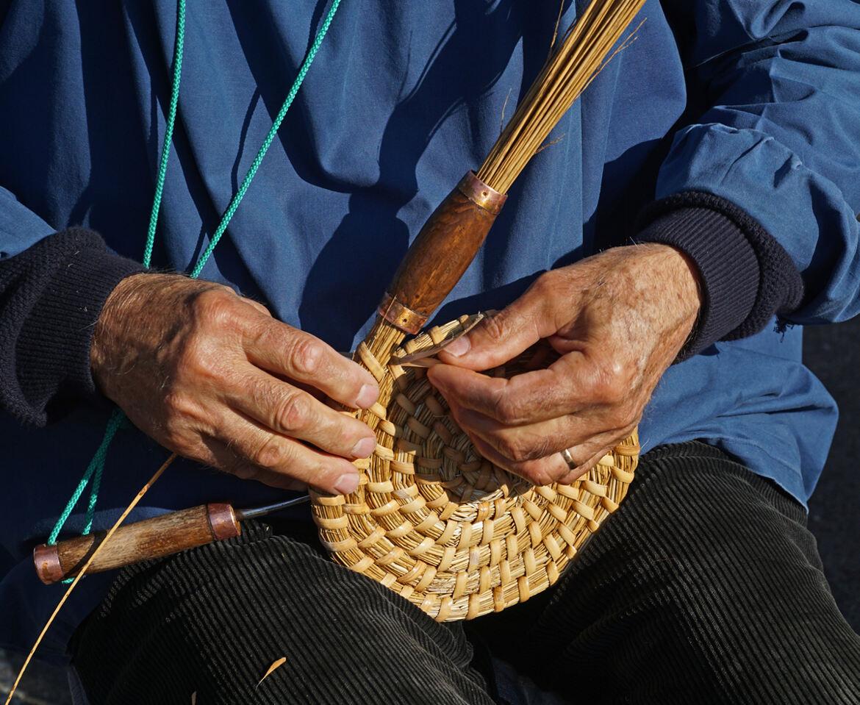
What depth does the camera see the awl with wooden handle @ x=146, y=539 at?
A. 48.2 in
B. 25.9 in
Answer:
B
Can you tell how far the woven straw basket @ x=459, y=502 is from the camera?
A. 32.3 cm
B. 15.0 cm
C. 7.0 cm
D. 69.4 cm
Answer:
D
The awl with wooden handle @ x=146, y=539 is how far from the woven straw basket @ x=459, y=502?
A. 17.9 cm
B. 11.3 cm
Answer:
A
